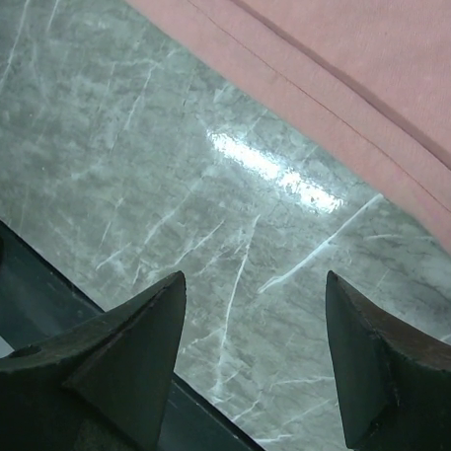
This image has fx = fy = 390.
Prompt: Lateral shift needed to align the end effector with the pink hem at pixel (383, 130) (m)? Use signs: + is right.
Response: 0.061

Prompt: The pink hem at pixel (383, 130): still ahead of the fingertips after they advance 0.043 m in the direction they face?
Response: yes

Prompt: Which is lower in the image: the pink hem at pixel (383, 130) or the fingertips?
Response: the fingertips

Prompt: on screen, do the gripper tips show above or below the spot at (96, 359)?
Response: above

